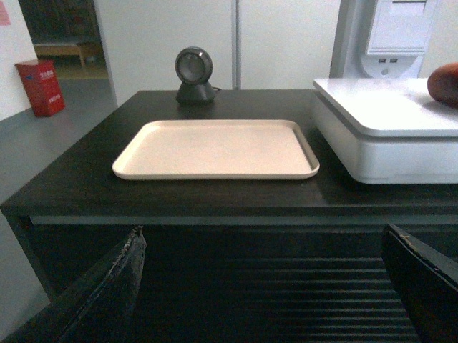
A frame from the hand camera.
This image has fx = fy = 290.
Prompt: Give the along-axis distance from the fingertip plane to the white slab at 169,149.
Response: The white slab at 169,149: 37.7 cm.

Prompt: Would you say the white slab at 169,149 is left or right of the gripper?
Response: Pretty sure it's left.

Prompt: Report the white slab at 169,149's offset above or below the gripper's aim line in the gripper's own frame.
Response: It's 14.1 cm down.

